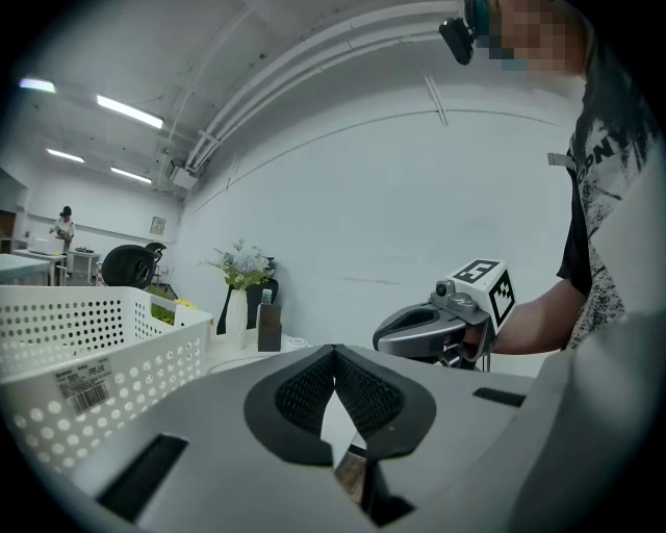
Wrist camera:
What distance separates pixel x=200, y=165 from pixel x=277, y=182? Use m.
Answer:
roughly 2.407 m
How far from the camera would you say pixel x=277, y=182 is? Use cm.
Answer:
Estimated at 126.7 cm.
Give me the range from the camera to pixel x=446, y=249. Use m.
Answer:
It's about 0.618 m away.
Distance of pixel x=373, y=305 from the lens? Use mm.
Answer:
It's roughly 763 mm from the lens.
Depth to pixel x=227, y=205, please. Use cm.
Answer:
177.1 cm, roughly.
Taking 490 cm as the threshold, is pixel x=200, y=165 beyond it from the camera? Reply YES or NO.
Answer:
NO
